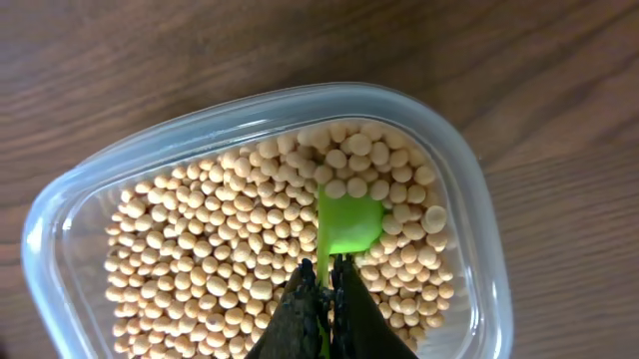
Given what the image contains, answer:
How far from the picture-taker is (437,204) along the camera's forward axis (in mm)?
107

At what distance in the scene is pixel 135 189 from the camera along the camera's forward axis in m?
0.13

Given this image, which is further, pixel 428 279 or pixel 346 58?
pixel 346 58

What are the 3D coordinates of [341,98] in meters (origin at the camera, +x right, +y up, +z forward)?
(0.007, 0.023, 0.092)

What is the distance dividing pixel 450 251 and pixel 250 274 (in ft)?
0.25

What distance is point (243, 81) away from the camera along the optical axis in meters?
0.17

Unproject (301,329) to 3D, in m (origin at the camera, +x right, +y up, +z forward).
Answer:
(-0.003, -0.030, 0.064)

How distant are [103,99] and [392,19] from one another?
159mm

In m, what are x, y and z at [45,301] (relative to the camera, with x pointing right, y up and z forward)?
(-0.100, -0.046, 0.118)

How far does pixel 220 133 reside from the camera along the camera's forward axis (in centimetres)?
10.1

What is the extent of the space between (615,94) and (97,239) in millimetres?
231

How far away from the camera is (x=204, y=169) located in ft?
0.41

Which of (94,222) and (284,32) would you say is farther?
(284,32)

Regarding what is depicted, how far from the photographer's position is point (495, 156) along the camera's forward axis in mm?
154

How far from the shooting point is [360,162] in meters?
0.11

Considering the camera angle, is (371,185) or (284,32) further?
(284,32)

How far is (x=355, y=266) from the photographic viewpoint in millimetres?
123

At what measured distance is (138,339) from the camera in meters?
0.13

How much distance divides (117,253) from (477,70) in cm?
17.8

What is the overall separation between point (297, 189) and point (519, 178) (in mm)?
112

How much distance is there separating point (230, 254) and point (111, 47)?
133 millimetres
